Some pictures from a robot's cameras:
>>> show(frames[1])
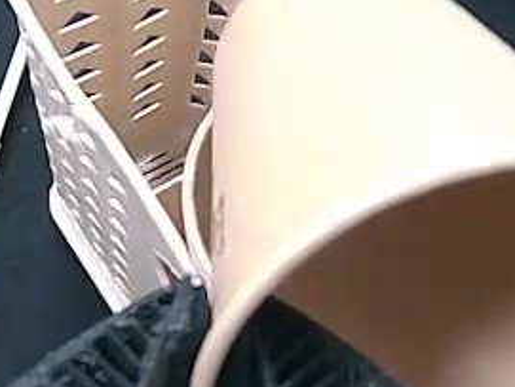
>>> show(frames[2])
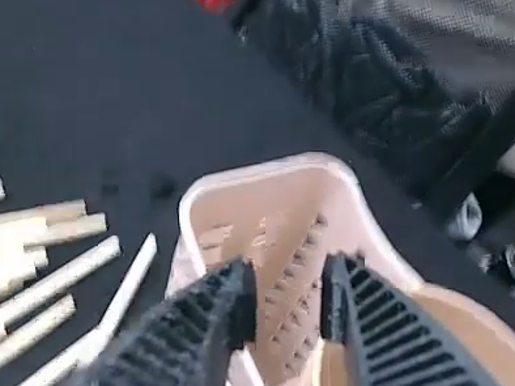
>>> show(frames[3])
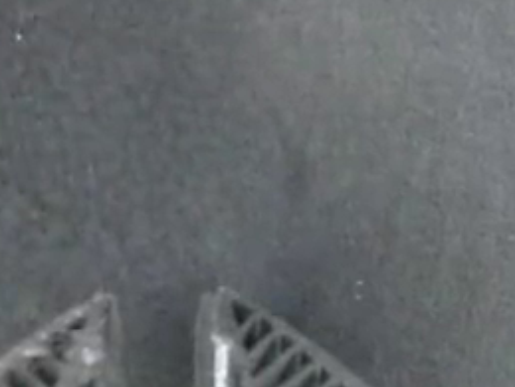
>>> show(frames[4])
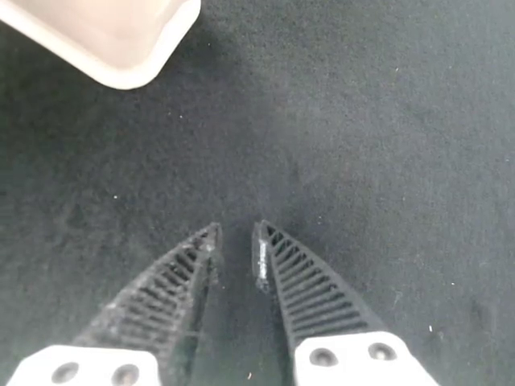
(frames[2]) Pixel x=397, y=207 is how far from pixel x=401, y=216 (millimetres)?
9 mm
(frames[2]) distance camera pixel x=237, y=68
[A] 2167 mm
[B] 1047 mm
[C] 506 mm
C
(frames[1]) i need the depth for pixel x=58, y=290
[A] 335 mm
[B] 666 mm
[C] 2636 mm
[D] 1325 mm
A
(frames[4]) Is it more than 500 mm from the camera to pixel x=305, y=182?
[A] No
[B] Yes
A
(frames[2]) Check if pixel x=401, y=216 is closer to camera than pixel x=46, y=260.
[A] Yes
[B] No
B
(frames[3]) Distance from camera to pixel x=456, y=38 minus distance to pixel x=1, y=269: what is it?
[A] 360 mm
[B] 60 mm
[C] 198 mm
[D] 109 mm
B
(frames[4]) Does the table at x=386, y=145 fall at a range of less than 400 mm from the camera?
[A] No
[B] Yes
B
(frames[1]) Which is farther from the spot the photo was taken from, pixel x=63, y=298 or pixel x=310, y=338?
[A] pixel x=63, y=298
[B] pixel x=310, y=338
A
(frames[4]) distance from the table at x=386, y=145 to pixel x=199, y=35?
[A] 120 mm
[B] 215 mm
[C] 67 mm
A
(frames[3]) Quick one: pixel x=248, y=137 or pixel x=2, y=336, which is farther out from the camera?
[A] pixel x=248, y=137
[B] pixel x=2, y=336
A
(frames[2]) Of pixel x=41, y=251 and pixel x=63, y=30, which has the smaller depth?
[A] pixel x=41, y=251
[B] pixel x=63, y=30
A
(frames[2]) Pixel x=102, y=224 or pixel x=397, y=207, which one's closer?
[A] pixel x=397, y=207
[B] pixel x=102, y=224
B
